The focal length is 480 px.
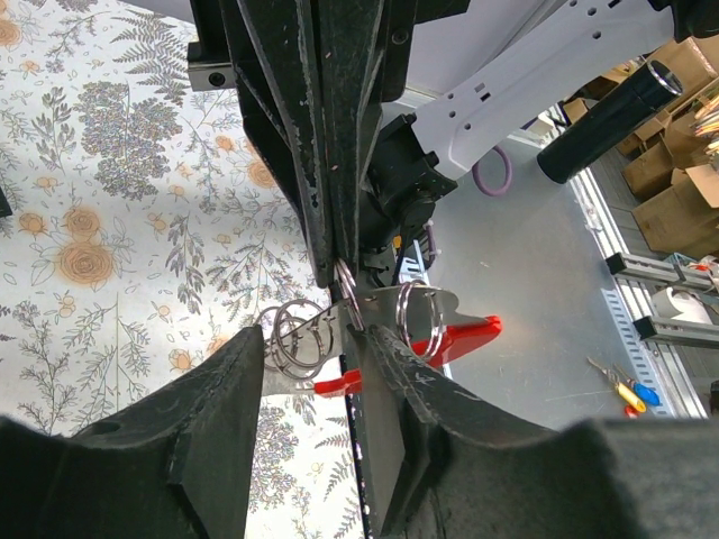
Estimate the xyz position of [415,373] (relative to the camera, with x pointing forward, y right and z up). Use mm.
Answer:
(101, 11, -21)

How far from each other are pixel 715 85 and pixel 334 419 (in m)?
3.669

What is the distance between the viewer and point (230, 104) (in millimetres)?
571

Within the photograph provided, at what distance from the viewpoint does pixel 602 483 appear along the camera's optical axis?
1.25 inches

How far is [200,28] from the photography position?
6.54 inches

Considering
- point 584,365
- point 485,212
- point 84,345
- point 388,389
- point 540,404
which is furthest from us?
point 485,212

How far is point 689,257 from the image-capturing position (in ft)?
9.196

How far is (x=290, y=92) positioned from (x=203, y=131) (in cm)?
45.2

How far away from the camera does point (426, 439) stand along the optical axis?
0.064 m

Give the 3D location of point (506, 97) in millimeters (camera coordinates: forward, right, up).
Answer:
(407, 119, 141)

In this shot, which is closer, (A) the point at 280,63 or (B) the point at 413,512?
(B) the point at 413,512

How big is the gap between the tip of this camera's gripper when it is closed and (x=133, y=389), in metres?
0.282

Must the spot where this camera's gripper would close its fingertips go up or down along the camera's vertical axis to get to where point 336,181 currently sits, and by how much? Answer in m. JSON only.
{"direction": "up", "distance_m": 0.043}

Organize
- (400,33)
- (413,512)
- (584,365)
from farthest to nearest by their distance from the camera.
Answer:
(584,365)
(400,33)
(413,512)

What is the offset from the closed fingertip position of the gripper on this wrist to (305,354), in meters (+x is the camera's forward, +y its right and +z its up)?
(0.010, -0.003, -0.008)

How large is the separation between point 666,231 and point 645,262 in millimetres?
2261

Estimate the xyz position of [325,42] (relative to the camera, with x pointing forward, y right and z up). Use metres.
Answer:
(0.120, -0.009, 0.057)

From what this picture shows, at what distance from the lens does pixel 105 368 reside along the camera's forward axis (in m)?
0.362

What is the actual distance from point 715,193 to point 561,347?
7.995 ft

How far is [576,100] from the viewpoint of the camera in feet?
9.937

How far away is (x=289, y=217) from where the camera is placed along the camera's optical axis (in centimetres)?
53.1

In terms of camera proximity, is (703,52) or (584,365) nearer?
(584,365)

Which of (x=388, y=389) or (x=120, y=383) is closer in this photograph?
(x=388, y=389)

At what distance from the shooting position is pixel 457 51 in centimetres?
74.9

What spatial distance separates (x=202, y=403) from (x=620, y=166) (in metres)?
3.569

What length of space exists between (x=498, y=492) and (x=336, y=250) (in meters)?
0.093

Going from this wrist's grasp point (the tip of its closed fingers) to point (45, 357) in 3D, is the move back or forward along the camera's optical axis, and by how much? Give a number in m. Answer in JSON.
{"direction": "forward", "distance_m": 0.196}
